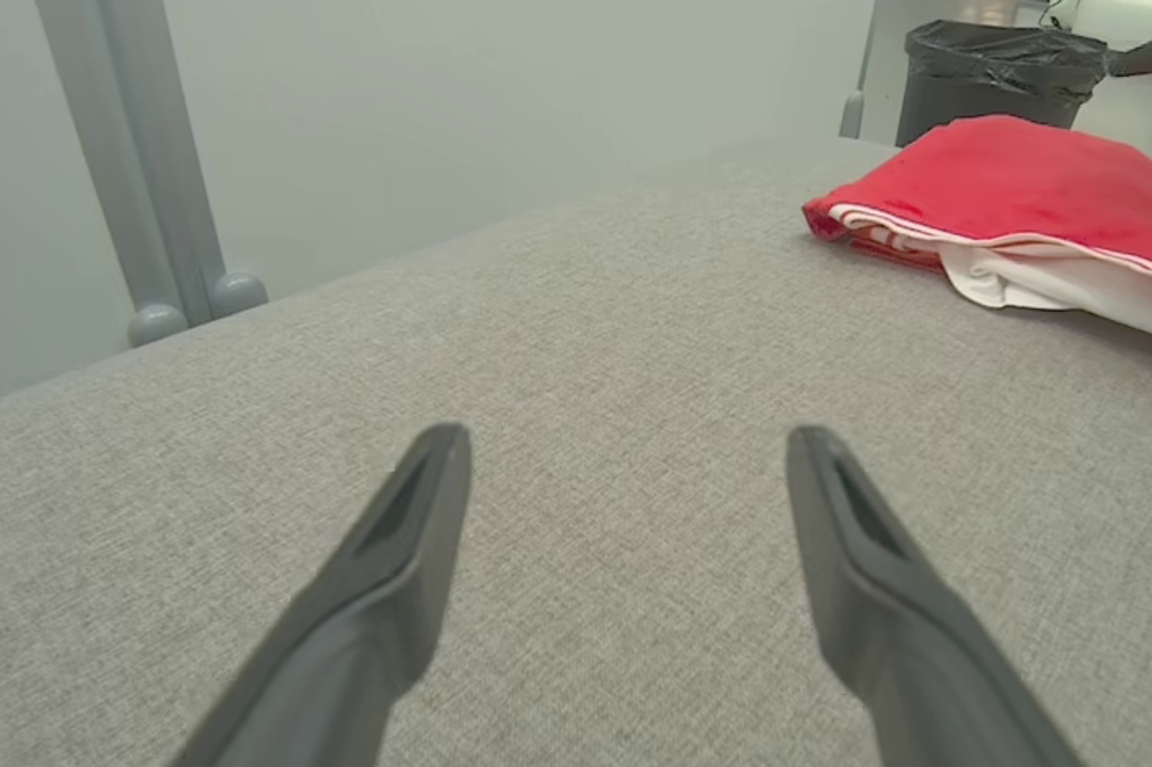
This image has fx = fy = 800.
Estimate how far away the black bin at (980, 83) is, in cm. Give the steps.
Physical size ≈ 23.8 cm
Opposite edges: (908, 83), (1095, 83)
Apparent size = 1095 - 908 = 187 px
Depth = focal length × physical size / apparent size = 800 × 23.8 / 187 = 101.8 cm
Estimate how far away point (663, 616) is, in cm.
18.8
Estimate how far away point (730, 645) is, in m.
0.183
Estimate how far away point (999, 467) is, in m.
0.244
